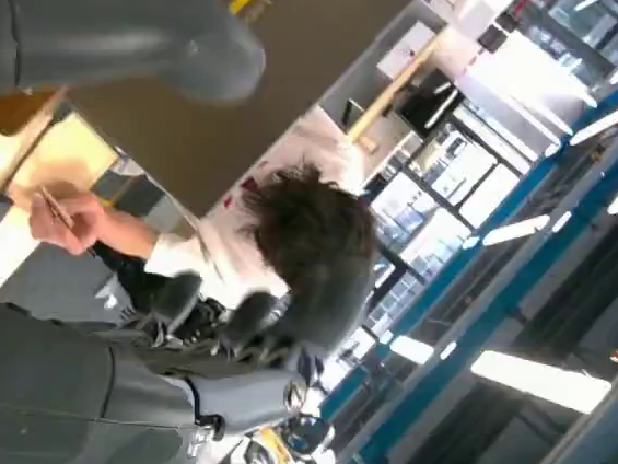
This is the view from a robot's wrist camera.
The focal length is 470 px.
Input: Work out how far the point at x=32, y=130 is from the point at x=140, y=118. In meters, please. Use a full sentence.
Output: The estimated distance from the point at x=140, y=118 to the point at x=32, y=130 is 0.200 metres.
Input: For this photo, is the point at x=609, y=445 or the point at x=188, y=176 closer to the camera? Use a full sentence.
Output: Of the point at x=609, y=445 and the point at x=188, y=176, the lower depth value goes to the point at x=188, y=176.
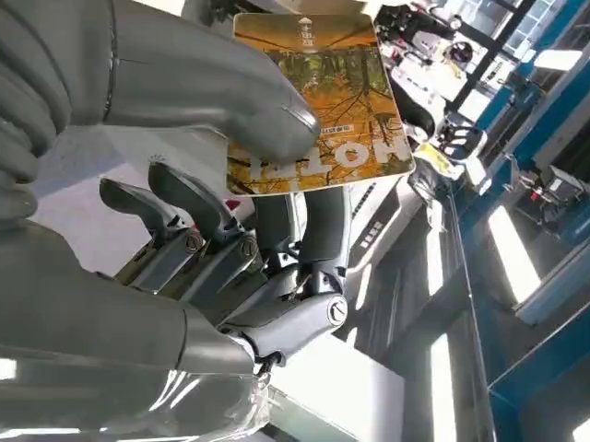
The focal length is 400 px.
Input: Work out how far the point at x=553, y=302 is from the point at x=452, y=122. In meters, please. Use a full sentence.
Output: The estimated distance from the point at x=452, y=122 to the point at x=553, y=302 is 1.345 metres.
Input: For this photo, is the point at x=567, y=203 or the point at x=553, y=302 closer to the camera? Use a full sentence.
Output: Of the point at x=567, y=203 and the point at x=553, y=302, the lower depth value goes to the point at x=567, y=203.
